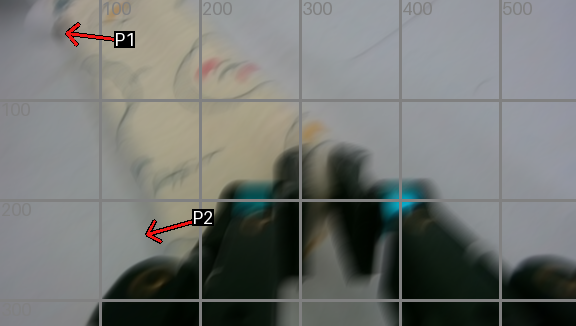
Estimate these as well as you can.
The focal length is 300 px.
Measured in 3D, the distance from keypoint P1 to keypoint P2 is 19.5 centimeters.
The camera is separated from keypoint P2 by 14.2 centimeters.
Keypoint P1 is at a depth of 23.1 centimeters.
